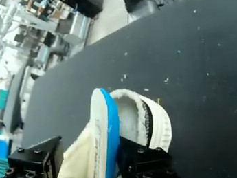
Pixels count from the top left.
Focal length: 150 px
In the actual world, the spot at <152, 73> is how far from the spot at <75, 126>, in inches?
Just about 6.7 in.
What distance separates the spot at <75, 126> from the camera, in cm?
I'd say 26.0 cm.
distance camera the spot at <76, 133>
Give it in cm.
The camera is 25.1 cm from the spot at <76, 133>.
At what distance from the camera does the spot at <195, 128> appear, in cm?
12.7 cm from the camera.
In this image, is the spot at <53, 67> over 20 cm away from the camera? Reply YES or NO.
YES.
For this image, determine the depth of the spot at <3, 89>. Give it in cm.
Depth: 208.3 cm.
